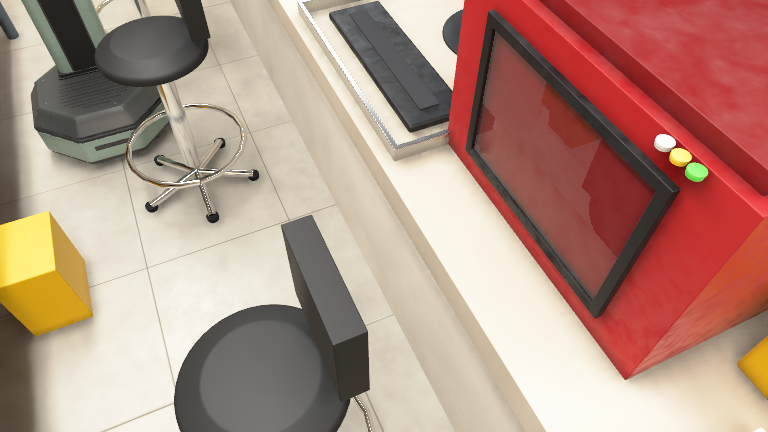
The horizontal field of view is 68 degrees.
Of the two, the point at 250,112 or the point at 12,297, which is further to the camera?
the point at 250,112

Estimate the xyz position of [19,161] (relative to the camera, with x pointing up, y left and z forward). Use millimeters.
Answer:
(234, 1567, 2439)

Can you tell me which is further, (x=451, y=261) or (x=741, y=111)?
(x=451, y=261)

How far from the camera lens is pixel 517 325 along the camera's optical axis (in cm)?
96.7

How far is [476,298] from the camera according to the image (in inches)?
39.33

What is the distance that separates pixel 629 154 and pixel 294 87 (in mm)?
1633

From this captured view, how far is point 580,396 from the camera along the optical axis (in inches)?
35.04

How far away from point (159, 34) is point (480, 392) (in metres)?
1.473

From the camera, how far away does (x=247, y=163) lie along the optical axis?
2.441 meters

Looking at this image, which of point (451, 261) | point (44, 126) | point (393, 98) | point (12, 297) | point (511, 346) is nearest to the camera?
point (511, 346)

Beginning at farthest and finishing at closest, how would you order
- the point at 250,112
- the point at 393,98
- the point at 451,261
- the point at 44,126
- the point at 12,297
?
the point at 250,112, the point at 44,126, the point at 12,297, the point at 393,98, the point at 451,261

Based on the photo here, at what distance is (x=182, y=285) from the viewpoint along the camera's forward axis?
2.058 meters

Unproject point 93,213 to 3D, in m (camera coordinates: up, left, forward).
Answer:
(0.010, 1.159, 2.263)

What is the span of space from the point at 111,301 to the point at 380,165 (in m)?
1.322

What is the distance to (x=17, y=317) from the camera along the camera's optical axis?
1820mm

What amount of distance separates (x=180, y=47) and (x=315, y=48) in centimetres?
59.9

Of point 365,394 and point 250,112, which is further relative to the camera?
point 250,112

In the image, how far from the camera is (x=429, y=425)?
1.750m

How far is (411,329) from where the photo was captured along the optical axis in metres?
1.701

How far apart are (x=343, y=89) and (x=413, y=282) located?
53.6cm

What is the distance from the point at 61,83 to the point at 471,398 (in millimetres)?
2099

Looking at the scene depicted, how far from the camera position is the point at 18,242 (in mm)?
1804

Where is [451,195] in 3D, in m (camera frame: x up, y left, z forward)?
(0.041, -0.137, 1.148)
